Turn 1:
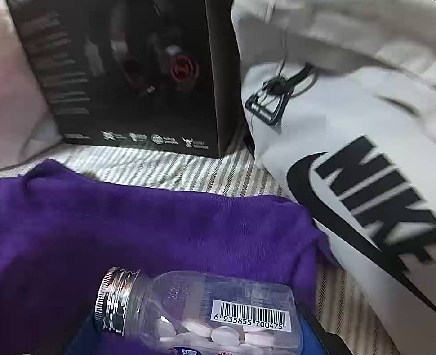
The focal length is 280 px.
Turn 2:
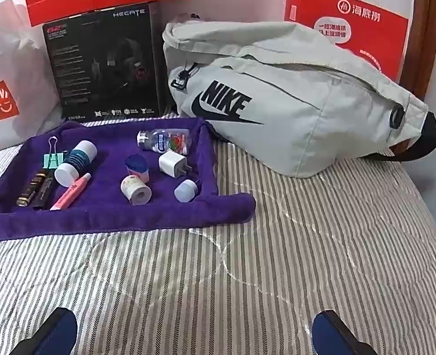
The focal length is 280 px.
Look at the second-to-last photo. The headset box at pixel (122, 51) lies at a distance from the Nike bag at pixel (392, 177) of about 0.225 m.
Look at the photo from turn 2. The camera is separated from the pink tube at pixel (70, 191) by 0.342 m.
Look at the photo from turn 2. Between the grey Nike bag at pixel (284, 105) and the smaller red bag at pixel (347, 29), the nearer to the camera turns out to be the grey Nike bag.
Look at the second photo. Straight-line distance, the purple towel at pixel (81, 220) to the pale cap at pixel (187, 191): 0.132 m.
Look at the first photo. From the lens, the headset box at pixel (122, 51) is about 0.218 m away.
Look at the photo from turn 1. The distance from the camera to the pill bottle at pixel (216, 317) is 0.084 m.
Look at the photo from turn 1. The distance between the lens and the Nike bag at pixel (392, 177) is 0.123 m.
